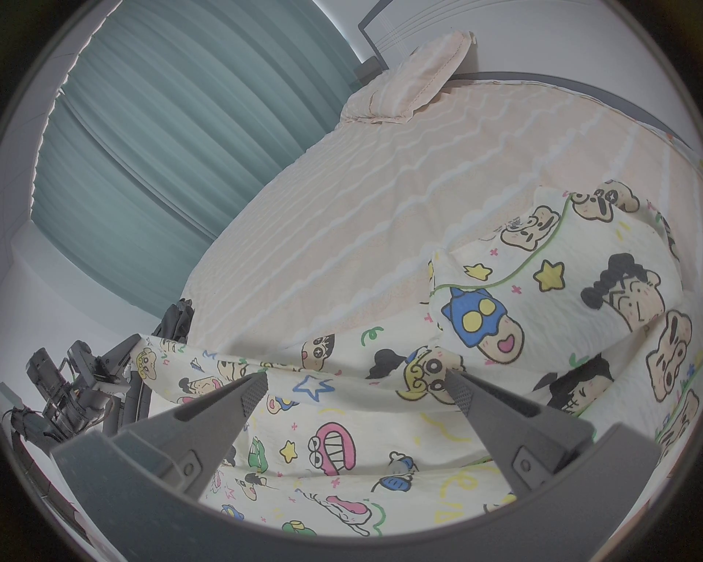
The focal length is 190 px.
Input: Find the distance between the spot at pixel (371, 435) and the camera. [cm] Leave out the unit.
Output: 11.1
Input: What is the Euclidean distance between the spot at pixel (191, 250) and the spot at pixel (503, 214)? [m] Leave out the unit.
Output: 2.032
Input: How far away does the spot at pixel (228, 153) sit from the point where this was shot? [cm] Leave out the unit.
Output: 102.2
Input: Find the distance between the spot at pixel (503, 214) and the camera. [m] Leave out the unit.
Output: 0.141
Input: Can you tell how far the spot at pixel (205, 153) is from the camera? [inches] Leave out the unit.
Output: 37.7
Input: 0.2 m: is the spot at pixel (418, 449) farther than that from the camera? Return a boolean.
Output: false
